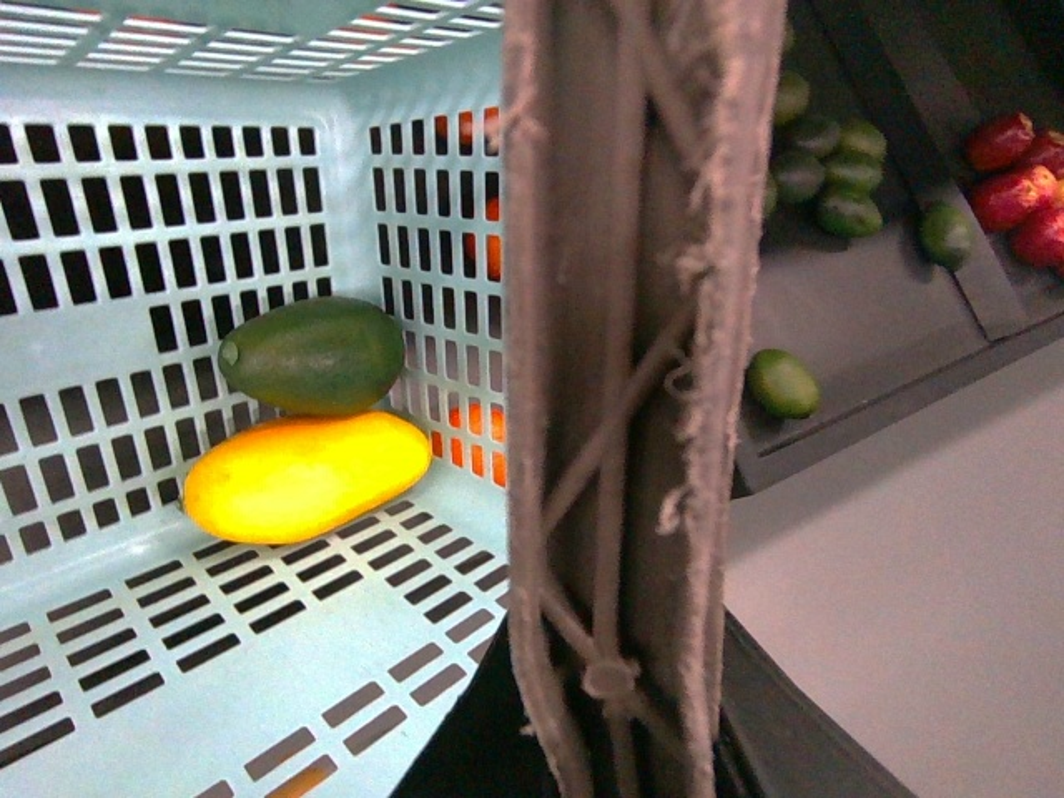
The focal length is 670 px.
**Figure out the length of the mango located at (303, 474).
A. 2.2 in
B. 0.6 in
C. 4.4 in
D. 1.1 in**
C.

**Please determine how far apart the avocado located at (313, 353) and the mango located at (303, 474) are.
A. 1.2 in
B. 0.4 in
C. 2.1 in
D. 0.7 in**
C.

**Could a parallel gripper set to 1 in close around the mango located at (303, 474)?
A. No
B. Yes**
A.

